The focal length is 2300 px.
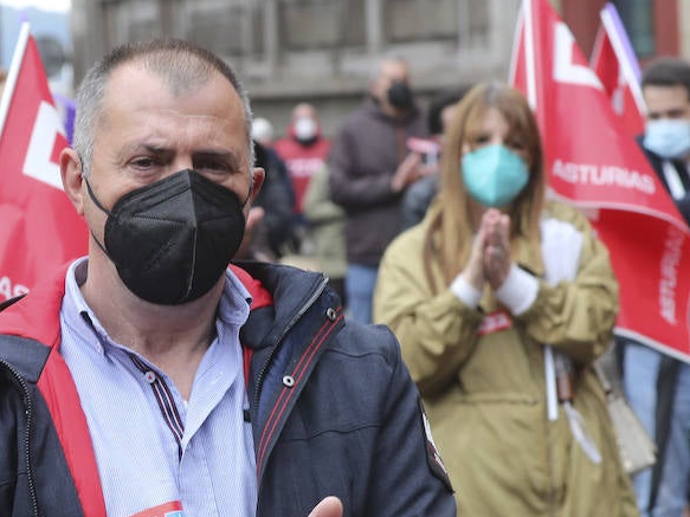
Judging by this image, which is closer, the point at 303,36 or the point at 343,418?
the point at 343,418

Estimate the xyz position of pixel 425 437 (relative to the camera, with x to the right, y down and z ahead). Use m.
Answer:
(0.11, 0.24, 3.16)

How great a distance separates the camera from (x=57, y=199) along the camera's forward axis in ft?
17.9

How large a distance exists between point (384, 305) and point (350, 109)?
23.1 metres

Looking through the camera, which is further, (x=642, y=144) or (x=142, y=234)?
(x=642, y=144)

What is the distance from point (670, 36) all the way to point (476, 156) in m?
19.7

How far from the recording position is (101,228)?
3.05 m

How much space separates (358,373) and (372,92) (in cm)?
1100

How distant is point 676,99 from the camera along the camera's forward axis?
347 inches

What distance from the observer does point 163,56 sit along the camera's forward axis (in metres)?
3.06

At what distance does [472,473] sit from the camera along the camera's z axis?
570cm

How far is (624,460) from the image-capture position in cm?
628

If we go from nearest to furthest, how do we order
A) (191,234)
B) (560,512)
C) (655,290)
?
(191,234)
(560,512)
(655,290)

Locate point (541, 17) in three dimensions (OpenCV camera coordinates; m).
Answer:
(0.63, -0.77, 7.45)

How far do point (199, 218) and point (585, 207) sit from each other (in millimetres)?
4606

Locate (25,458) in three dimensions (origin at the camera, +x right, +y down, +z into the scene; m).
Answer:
(-0.41, 0.25, 2.91)

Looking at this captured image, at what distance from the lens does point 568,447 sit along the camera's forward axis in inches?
226

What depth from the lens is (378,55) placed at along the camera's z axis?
1127 inches

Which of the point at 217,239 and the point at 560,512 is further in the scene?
the point at 560,512

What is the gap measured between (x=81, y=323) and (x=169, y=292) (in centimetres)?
18

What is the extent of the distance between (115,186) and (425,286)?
2.83 m

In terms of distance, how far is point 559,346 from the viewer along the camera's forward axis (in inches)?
227

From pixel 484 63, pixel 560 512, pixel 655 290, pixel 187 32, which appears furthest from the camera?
pixel 187 32
